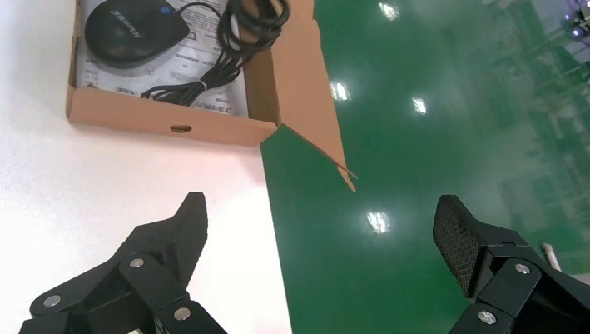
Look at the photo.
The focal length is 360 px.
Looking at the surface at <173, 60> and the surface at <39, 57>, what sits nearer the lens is the surface at <39, 57>.
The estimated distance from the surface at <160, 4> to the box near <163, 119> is 4.8 inches.
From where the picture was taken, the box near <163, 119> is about 12.4 inches away.
